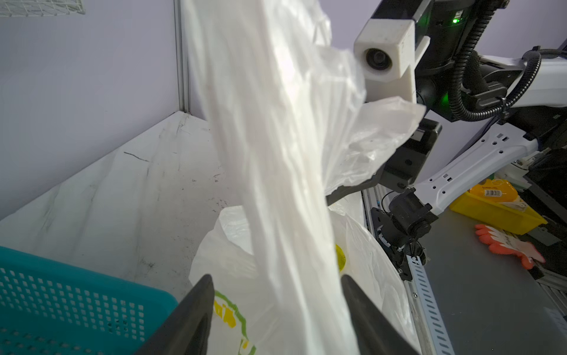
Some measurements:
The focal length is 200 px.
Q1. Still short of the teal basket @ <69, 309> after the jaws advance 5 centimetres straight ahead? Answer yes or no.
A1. Yes.

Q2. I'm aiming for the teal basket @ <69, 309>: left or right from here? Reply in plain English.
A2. Measured against the claw, the teal basket @ <69, 309> lies left.

